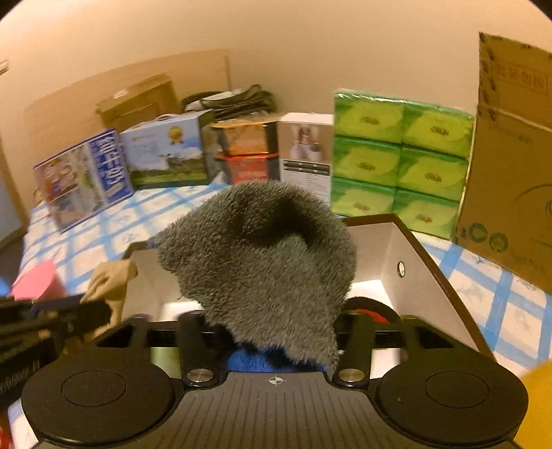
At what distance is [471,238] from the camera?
15.09 inches

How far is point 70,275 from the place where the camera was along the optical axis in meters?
0.42

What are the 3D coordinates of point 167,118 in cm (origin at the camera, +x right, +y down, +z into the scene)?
(-32.1, -35.6, 65.8)

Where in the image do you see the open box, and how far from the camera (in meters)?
(390, 249), 0.319 meters

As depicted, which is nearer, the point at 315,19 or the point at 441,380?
the point at 441,380

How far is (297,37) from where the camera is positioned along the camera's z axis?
3.240 feet

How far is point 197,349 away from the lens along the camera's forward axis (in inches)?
2.72

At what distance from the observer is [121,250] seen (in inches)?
19.00

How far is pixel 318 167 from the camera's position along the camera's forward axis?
531 millimetres

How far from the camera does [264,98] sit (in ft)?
4.09

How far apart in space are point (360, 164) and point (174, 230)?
43.2cm

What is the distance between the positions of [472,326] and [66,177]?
875 millimetres

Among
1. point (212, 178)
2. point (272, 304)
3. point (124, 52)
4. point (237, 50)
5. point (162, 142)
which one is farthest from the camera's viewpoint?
point (237, 50)

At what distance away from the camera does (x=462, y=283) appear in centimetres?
33.4

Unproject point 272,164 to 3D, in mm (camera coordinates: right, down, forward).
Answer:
(-9, -187, 635)

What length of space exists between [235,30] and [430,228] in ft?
5.27

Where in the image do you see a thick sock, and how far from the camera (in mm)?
(262, 263), 92 mm

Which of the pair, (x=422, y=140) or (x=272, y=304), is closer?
(x=272, y=304)

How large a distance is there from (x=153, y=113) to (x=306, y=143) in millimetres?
981
